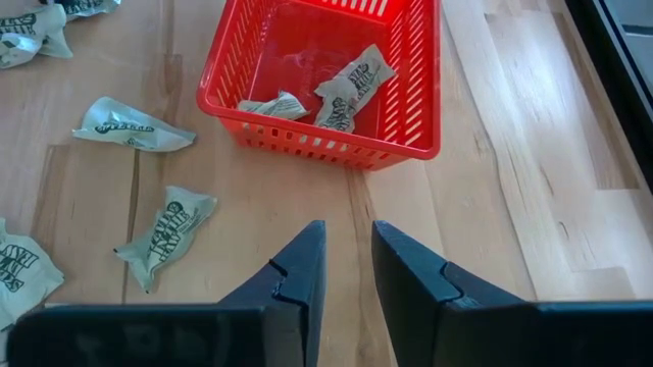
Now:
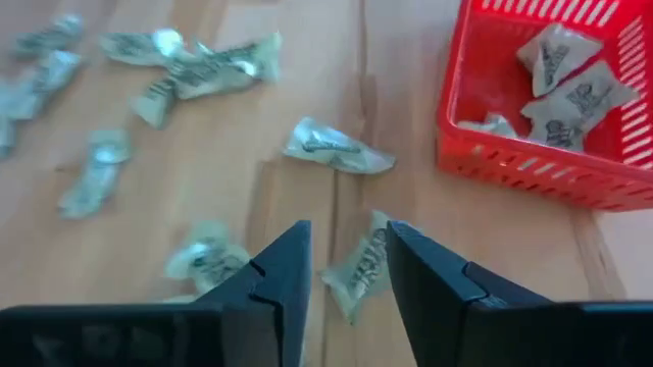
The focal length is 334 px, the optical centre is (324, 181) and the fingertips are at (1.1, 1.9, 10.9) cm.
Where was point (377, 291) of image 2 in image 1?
[173, 260]
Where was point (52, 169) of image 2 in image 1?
out of view
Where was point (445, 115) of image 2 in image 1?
[204, 100]
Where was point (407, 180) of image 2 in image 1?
[208, 155]
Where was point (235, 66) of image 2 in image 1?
[6, 40]
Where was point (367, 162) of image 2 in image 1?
[158, 141]
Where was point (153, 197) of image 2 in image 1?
out of view
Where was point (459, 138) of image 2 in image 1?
[233, 119]
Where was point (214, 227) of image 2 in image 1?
out of view
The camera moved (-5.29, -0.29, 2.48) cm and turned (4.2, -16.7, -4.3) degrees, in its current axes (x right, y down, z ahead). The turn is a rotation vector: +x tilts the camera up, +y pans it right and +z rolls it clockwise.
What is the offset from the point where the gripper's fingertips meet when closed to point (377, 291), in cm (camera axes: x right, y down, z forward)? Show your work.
Match in image 1: (173, 260)
Lens distortion: small
With the camera's turn undone = (173, 260) rotated by (-4.2, 16.7, 4.3) degrees = (272, 271)
Parallax in x = 272 − 377 = -105 px
Pixels from centre = 272 − 324 = -52 px
Depth = (focal length × move right − pixels from centre × move ahead) ÷ parallax = (334 × (-5.29) − (-52) × 2.48) ÷ (-105) = (-1766.86 − (-128.96)) ÷ (-105) = -1637.9 ÷ (-105) = 15.6 cm
Right of the camera = (x − centre x) × depth ÷ focal length = (377 − 324) × 15.6 ÷ 334 = 2.5 cm
Down from the camera = (y − centre y) × depth ÷ focal length = (291 − 181) × 15.6 ÷ 334 = 5.1 cm
From the fingertips = (right, down, depth) − fingertips = (2.5, 5.1, 15.6) − (1.1, 1.9, 10.9) = (1.4, 3.2, 4.7) cm
Is that point where the fingertips would close? no
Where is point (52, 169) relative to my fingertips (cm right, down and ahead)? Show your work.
Match in image 1: out of view, so can't triangulate
Estimated depth ≈ 19.3 cm
Right of the camera ≈ -16.0 cm
Down from the camera ≈ -0.7 cm
From the fingertips = (right, down, depth) − fingertips = (-16.0, -0.7, 19.3) − (1.1, 1.9, 10.9) = (-17.1, -2.6, 8.4) cm
Is that point where the fingertips would close? no
